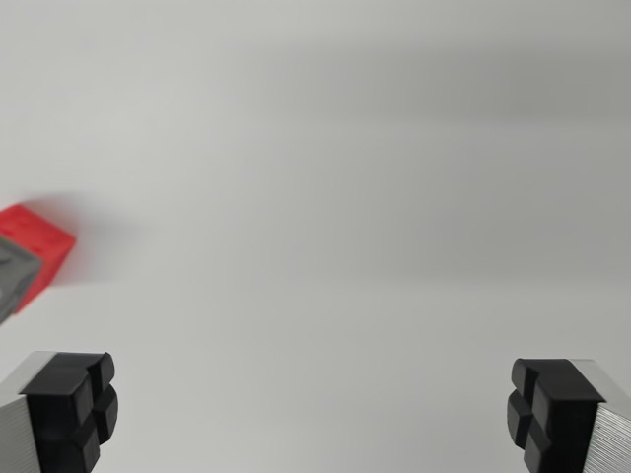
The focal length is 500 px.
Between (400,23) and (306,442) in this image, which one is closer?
(400,23)

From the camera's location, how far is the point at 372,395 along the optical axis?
1.539 ft

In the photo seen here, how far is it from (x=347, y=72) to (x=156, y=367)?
304mm

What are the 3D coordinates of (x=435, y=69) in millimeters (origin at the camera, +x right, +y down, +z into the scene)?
(86, -130, 386)

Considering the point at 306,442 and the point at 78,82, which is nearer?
the point at 78,82

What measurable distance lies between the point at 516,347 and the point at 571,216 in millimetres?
128

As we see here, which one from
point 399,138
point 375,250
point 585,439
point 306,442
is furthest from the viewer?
point 306,442

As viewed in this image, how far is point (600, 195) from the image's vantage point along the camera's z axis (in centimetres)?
42.1

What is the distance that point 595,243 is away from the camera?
43.3 cm

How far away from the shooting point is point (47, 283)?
0.412 meters

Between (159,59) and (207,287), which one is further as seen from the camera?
(207,287)

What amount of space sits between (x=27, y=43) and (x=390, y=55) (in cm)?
27.0

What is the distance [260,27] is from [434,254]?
0.230m

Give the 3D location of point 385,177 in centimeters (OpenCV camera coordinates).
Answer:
(5.0, -4.9, 40.9)

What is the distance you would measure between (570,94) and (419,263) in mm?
179

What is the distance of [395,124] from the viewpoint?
0.397 meters

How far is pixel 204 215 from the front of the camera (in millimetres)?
413

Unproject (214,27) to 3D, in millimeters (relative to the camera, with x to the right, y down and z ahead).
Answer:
(-81, -156, 371)

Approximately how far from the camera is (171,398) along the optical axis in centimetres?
46.2

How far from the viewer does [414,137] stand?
400 millimetres

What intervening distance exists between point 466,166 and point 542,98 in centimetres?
7.7

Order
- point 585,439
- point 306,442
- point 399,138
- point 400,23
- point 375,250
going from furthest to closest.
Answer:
point 306,442 > point 375,250 > point 399,138 > point 400,23 > point 585,439

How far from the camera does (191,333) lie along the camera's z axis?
1.455 ft
